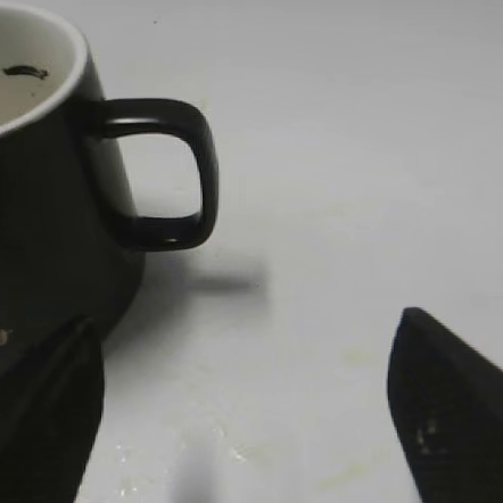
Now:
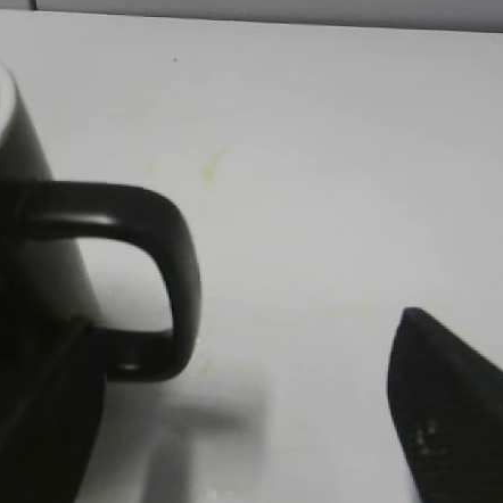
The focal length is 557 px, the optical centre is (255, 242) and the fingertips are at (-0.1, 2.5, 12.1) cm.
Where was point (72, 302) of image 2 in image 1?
[121, 200]
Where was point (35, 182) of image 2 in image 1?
[103, 101]
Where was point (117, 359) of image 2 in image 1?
[161, 235]
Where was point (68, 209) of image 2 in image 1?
[133, 115]
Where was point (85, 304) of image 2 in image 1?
[128, 203]
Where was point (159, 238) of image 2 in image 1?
[194, 132]
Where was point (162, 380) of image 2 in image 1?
[189, 248]
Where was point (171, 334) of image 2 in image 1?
[199, 212]
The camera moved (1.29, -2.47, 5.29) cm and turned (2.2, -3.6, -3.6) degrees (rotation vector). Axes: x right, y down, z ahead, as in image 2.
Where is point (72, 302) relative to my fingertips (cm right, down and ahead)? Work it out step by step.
Match in image 1: (121, 200)
Lens distortion: small
Without the rotation = (121, 200) rotated by (-2.2, 3.6, 3.6) degrees = (160, 215)
Shift in x = 160 - 72 = 88 px
Pixels from centre = 160 - 255 = -95 px
Depth = (focal length * move right - pixels from centre * move ahead) / shift = (557 * 1.29 - (-95) * 5.29) / 88 = (718.53 - (-502.55)) / 88 = 1221.08 / 88 = 13.9 cm
Right of the camera = (x - centre x) * depth / focal length = (72 - 255) * 13.9 / 557 = -4.6 cm
Down from the camera = (y - centre y) * depth / focal length = (302 - 242) * 13.9 / 557 = 1.5 cm
Offset = (right, down, depth) - fingertips = (-4.6, 1.5, 13.9) - (-0.1, 2.5, 12.1) = (-4.5, -1.0, 1.8) cm
Between the fingers? no
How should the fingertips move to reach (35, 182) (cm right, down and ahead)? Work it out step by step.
Match in image 1: (103, 101)
Lens distortion: small
Without the rotation = (103, 101) rotated by (-2.2, 3.6, 3.6) degrees = (149, 117)
Shift in x = 149 - 35 = 114 px
Pixels from centre = 149 - 255 = -106 px
Depth = (focal length * move right - pixels from centre * move ahead) / shift = (557 * 1.29 - (-106) * 5.29) / 114 = (718.53 - (-560.74)) / 114 = 1279.27 / 114 = 11.2 cm
Right of the camera = (x - centre x) * depth / focal length = (35 - 255) * 11.2 / 557 = -4.4 cm
Down from the camera = (y - centre y) * depth / focal length = (182 - 242) * 11.2 / 557 = -1.2 cm
Offset = (right, down, depth) - fingertips = (-4.4, -1.2, 11.2) - (-0.1, 2.5, 12.1) = (-4.3, -3.7, -0.9) cm
Between the fingers? no
